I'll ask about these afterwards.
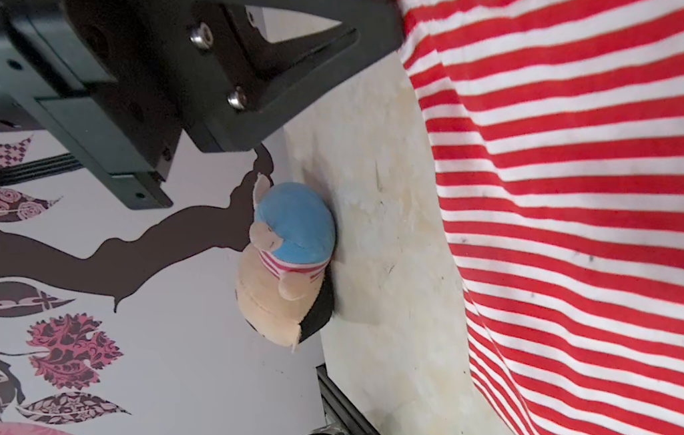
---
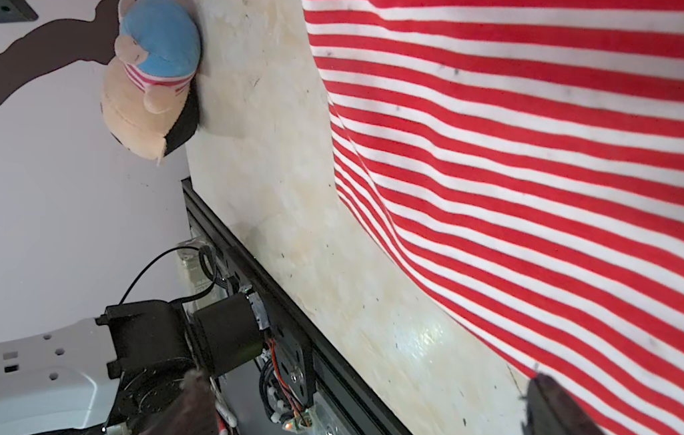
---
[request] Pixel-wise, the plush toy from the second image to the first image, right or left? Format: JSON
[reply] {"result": "right"}
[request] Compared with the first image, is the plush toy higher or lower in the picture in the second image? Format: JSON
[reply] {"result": "higher"}
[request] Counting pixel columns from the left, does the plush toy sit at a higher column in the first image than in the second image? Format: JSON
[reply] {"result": "yes"}
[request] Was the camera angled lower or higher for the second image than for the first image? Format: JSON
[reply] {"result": "lower"}
